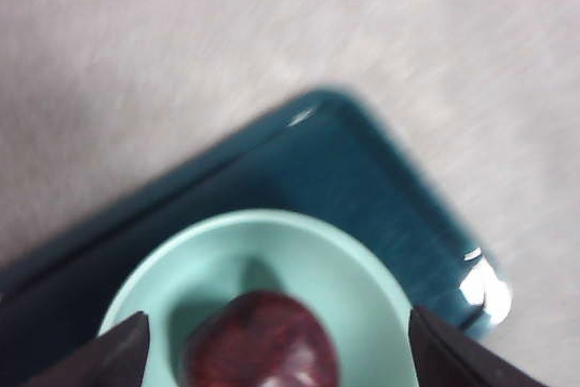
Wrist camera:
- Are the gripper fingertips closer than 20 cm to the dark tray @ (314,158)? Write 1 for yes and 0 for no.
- 1
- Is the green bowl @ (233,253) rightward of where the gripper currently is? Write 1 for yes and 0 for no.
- 0
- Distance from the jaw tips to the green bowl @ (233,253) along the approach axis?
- ~9.7 cm
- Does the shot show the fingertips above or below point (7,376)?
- above
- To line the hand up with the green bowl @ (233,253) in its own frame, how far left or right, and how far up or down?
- left: 2.3 cm, down: 2.8 cm
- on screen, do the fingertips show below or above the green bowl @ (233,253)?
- below
